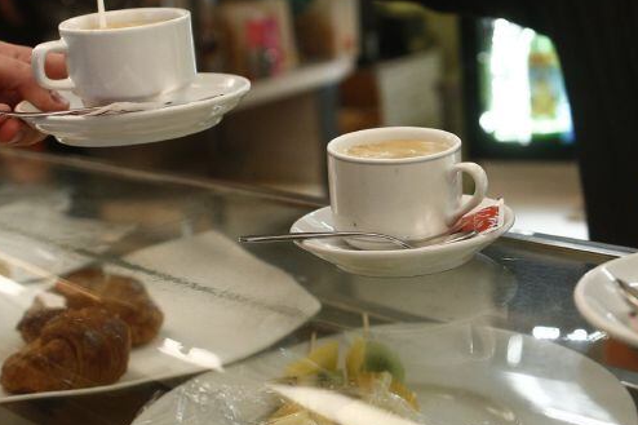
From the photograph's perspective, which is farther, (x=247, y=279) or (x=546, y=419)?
(x=247, y=279)

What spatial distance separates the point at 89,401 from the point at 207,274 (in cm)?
17

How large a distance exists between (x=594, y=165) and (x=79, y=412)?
1004 millimetres

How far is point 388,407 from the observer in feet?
2.42

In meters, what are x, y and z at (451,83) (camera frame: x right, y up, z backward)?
(0.40, 0.39, -3.08)

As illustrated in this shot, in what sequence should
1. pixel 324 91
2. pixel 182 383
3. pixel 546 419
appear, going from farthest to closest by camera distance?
1. pixel 324 91
2. pixel 182 383
3. pixel 546 419

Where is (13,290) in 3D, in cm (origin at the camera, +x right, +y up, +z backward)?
(-30, -8, -108)

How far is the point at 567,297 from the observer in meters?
0.76

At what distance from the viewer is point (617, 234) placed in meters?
1.46

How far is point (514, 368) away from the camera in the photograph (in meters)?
0.75

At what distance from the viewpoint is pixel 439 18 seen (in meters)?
3.21

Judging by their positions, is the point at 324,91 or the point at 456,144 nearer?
the point at 456,144

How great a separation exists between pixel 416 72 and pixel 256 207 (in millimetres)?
2137

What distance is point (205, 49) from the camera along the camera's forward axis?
173 centimetres

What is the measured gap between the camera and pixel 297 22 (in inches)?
135

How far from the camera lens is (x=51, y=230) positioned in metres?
1.21

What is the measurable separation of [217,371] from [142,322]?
4.4 inches

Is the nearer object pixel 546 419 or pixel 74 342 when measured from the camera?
pixel 546 419

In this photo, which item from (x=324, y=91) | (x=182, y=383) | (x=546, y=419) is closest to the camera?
(x=546, y=419)

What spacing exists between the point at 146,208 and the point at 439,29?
2163 mm

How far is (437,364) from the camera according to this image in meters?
0.78

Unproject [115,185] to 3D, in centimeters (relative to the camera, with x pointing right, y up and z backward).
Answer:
(-25, 3, -133)

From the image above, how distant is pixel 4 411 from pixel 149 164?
0.62 meters
